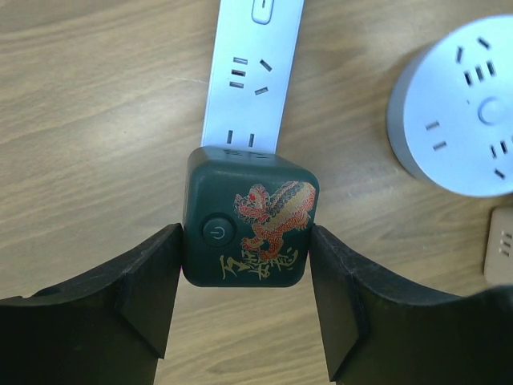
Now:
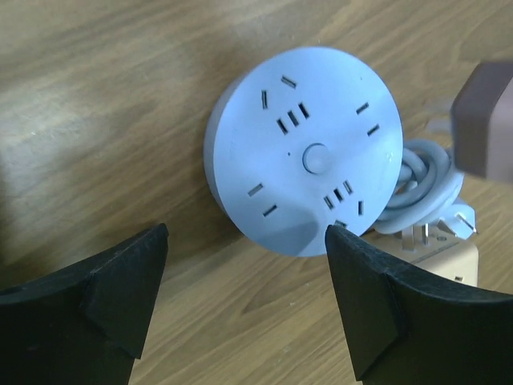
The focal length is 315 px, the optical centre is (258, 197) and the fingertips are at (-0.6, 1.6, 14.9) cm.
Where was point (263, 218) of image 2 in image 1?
[433, 151]
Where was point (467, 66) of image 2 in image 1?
out of view
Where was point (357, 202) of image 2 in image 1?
out of view
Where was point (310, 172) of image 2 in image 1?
[483, 122]
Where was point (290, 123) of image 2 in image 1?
[476, 77]
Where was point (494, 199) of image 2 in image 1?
out of view
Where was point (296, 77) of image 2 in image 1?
[489, 40]
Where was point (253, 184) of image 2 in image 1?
[431, 121]
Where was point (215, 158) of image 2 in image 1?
[407, 99]
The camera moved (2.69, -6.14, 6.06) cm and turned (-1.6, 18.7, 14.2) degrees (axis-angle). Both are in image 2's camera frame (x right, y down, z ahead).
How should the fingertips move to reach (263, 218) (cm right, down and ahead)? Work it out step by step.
In image 1: (433, 151)
Lens distortion: small
Corrected for the turn = (433, 151) rotated by (1.6, -18.7, -14.2) degrees = (302, 122)
Disparity in y = 122 - 218 = -96 px
Pixels from centre = 122 - 197 = -75 px
Depth = (focal length * move down - pixels from centre * move ahead) / disparity = (315 * (-6.14) - (-75) * 6.06) / (-96) = (-1934.1 - (-454.5)) / (-96) = -1479.6 / (-96) = 15.4 cm
Right of the camera = (x - centre x) * depth / focal length = (263 - 258) * 15.4 / 315 = 0.2 cm
Down from the camera = (y - centre y) * depth / focal length = (218 - 197) * 15.4 / 315 = 1.0 cm
From the fingertips = (right, down, depth) - fingertips = (0.2, 1.0, 15.4) - (-0.6, 1.6, 14.9) = (0.8, -0.6, 0.5) cm
If I closed now, would that point be between the fingertips? maybe
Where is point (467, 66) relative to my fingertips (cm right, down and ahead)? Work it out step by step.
In image 1: out of view, so can't triangulate
Depth by eye: about 21.6 cm
Right of the camera: about 14.6 cm
Down from the camera: about -9.1 cm
From the fingertips = (right, down, depth) - fingertips = (14.6, -9.1, 21.6) - (-0.6, 1.6, 14.9) = (15.2, -10.7, 6.7) cm
If I closed now, would that point be between the fingertips? no
